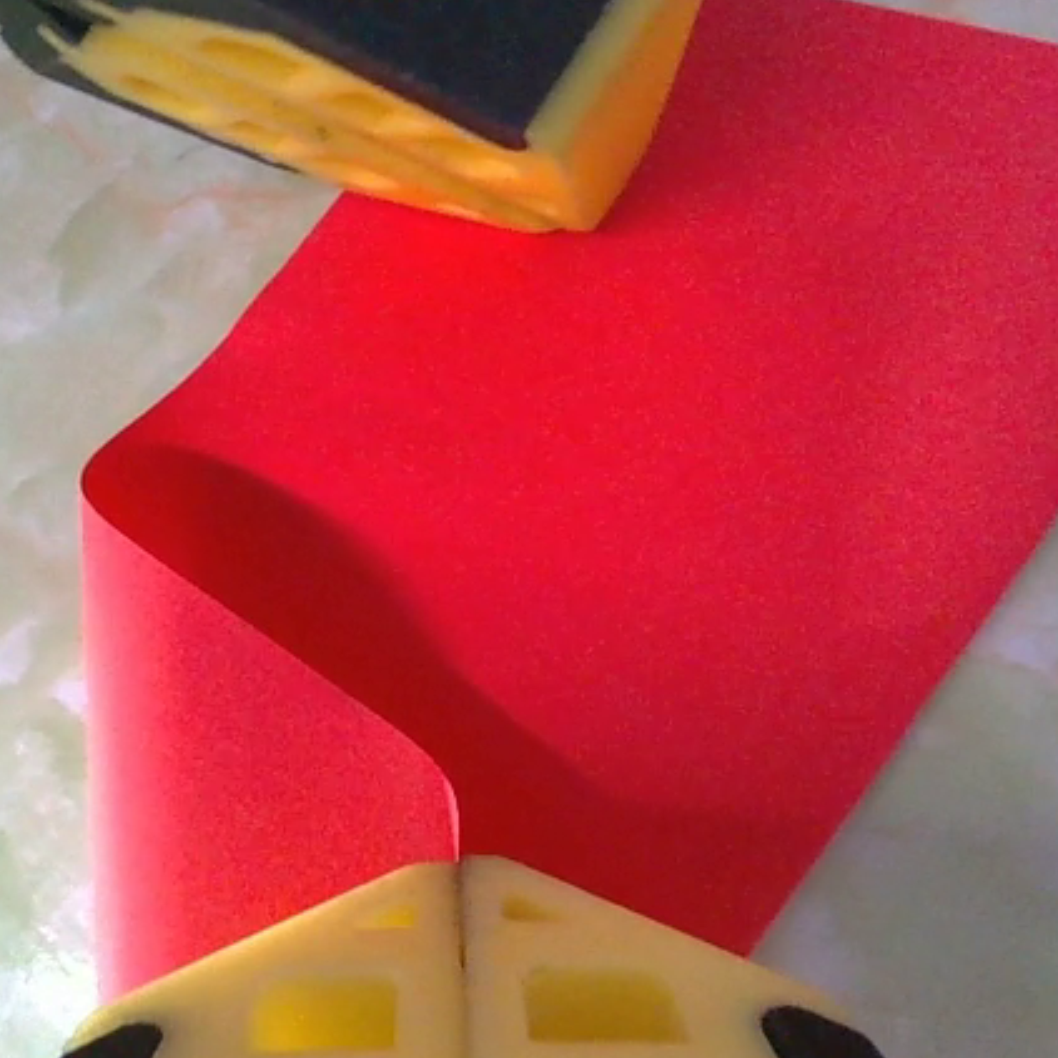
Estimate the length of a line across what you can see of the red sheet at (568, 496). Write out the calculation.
Actual size ~ 13.3 cm
Edges: (269, 922), (906, 18)
Size in the image = sqrt((906 - 269)**2 + (922 - 18)**2) = 1106 px
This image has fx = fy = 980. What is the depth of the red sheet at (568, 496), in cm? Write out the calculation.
Depth = focal length * actual size / size in the image = 980 * 13.3 / 1106 = 11.8 cm
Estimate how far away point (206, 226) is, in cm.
14.5
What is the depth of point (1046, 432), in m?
0.103
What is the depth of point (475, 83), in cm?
8.2
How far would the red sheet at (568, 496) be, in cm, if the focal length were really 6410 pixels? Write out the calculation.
Depth = focal length * actual size / size in the image = 6410 * 13.3 / 1106 = 77.1 cm
